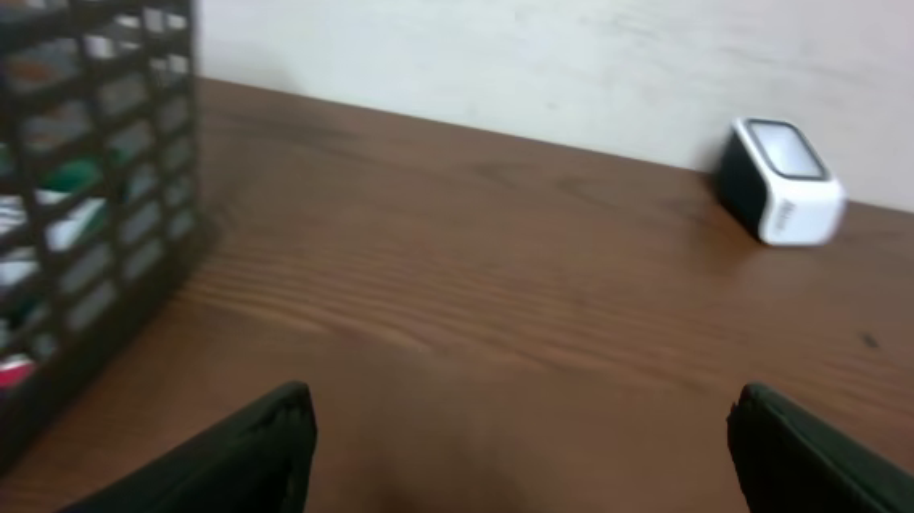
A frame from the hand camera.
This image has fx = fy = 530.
Distance, please: fingertips to the basket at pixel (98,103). Use cm. Leave out the unit.
22.8
